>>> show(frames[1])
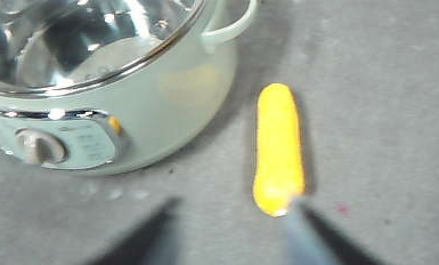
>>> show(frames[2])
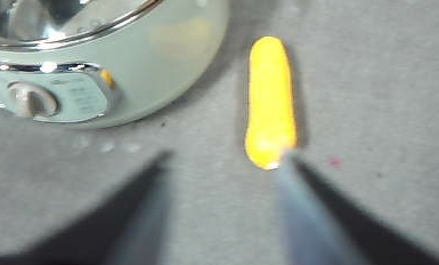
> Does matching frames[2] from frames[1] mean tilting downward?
yes
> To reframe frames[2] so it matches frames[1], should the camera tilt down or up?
up
